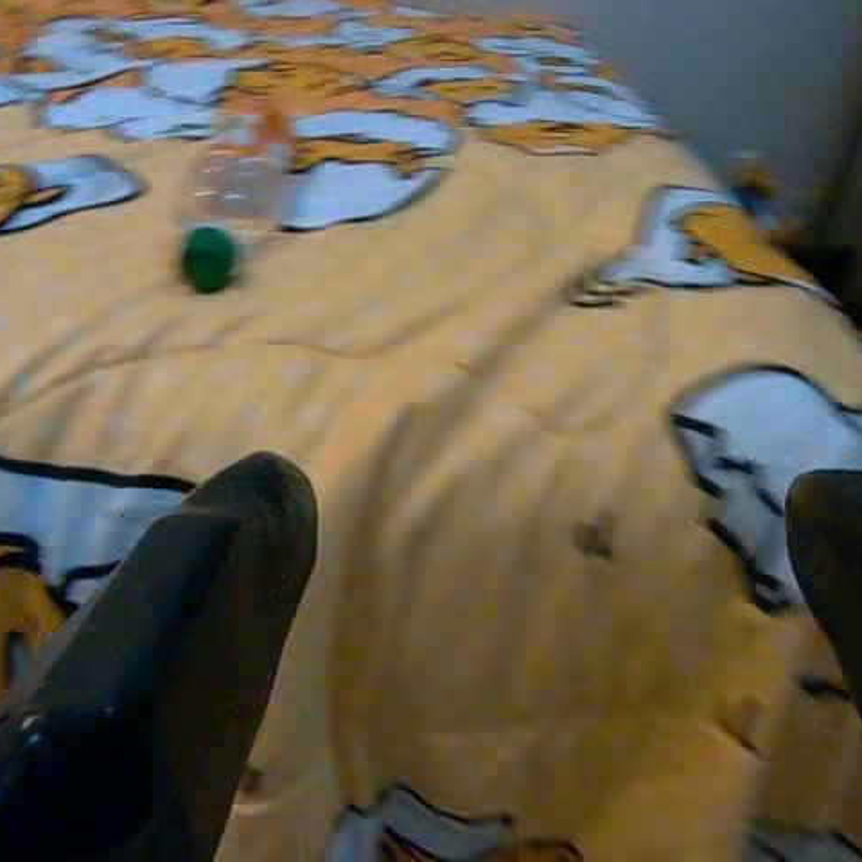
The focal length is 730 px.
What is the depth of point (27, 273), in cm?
34.0
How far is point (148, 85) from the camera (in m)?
0.65
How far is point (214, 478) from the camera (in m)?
0.09
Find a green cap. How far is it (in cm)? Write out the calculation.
Pixel: (207, 246)
Endpoints: (209, 227), (209, 293)
Size in pixels = 293 − 227 = 66 px
Actual size ≈ 3.2 cm
Depth = focal length × actual size ÷ size in pixels = 730 × 3.2 ÷ 66 = 35.4 cm
